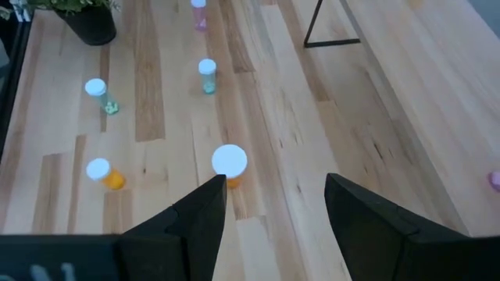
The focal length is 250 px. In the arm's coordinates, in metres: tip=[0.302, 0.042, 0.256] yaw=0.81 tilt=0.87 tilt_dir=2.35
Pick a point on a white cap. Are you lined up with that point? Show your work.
White cap: pixel (230, 161)
Spot straight below the gripper: (253, 253)
Offset right in the picture ~ -0.033 m
Offset up in the picture ~ 0.101 m
Picture right, in the arm's axes = (cos(yaw), sin(yaw)) = (cos(0.81), sin(0.81)) = (0.689, 0.724)
Picture up, in the arm's axes = (-sin(yaw), cos(yaw)) = (-0.724, 0.689)
Move = offset right * picture right + offset up * picture up = -0.033 * (0.689, 0.724) + 0.101 * (-0.724, 0.689) = (-0.096, 0.046) m
New position = tip + move = (0.302, 0.042) + (-0.096, 0.046) = (0.206, 0.088) m
Distance to move = sqrt((-0.096)**2 + 0.046**2) = 0.106 m
Lined up (within 0.02 m)? 0.106 >= 0.02, so no
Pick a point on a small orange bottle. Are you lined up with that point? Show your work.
Small orange bottle: pixel (101, 172)
Spot straight below the gripper: (253, 253)
Offset right in the picture ~ -0.188 m
Offset up in the picture ~ 0.082 m
Picture right, in the arm's axes = (cos(yaw), sin(yaw)) = (cos(0.81), sin(0.81)) = (0.689, 0.724)
Picture up, in the arm's axes = (-sin(yaw), cos(yaw)) = (-0.724, 0.689)
Move = offset right * picture right + offset up * picture up = -0.188 * (0.689, 0.724) + 0.082 * (-0.724, 0.689) = (-0.189, -0.080) m
New position = tip + move = (0.302, 0.042) + (-0.189, -0.080) = (0.113, -0.038) m
Distance to move = sqrt((-0.189)**2 + (-0.080)**2) = 0.205 m
Lined up (within 0.02 m)? 0.205 >= 0.02, so no
